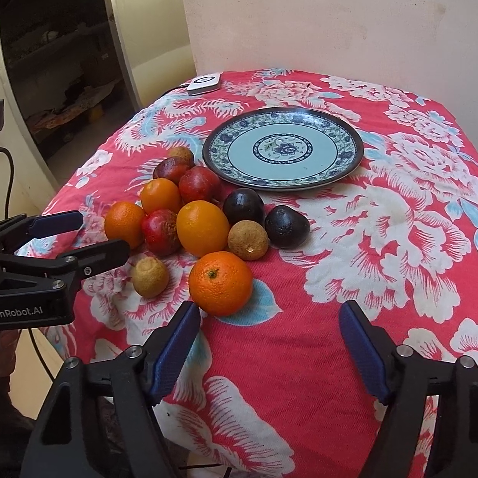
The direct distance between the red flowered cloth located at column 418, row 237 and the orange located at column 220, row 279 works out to 13.9 cm.
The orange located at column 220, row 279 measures 3.3 cm across.
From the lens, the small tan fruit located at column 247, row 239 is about 13.3 cm away.
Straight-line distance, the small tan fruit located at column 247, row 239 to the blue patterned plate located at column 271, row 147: 12.1 cm.
